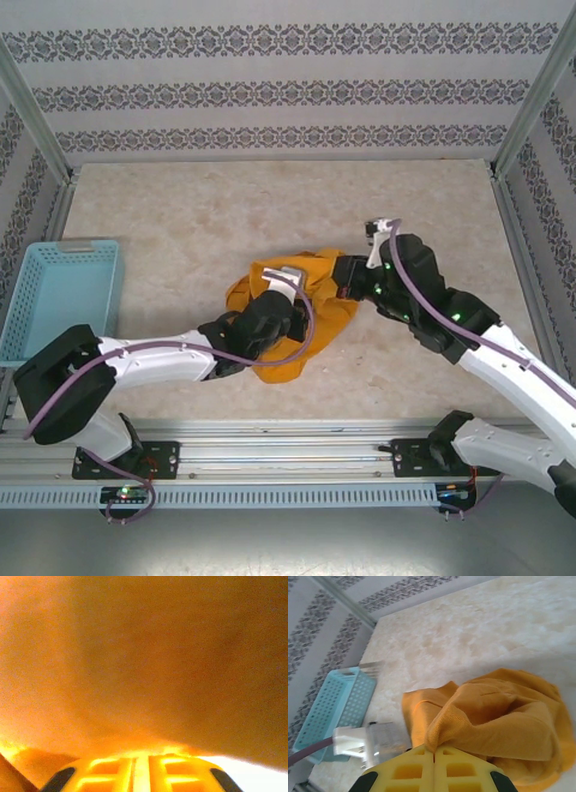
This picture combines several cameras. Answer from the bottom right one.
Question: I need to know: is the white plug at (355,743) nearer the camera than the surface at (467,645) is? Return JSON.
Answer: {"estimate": true}

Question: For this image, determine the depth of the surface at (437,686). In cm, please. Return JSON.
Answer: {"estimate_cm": 46.1}

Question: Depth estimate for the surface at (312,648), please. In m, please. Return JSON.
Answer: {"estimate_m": 0.672}

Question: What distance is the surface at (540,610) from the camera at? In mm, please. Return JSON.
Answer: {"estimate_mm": 391}

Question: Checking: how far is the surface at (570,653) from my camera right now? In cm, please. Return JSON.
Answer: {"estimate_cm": 32.1}

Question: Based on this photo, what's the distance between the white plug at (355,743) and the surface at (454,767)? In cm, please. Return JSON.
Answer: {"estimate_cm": 11.9}

